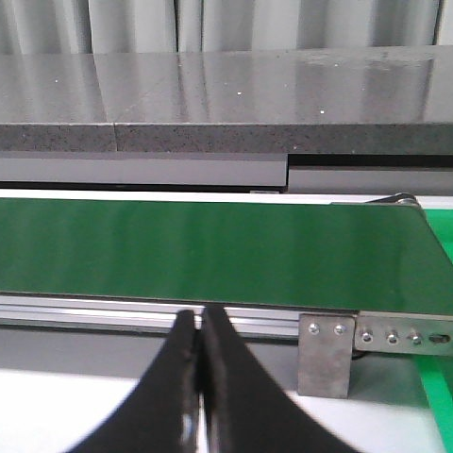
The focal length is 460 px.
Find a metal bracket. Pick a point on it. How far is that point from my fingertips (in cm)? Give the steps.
Where the fingertips would meet: pixel (208, 343), depth ≈ 11.7 cm
Metal bracket: pixel (327, 353), depth ≈ 30.0 cm
Forward = object depth - fingertip depth = 30.0 - 11.7 = 18.3 cm
Right of the fingertips ≈ 8.1 cm
Down from the fingertips ≈ 5.7 cm
Total distance = sqrt(forward^2 + right^2 + down^2) = sqrt(18.3^2 + 8.1^2 + 5.7^2) = 20.8 cm
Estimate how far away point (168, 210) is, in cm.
42.2
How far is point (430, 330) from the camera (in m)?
0.279
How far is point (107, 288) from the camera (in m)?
0.320
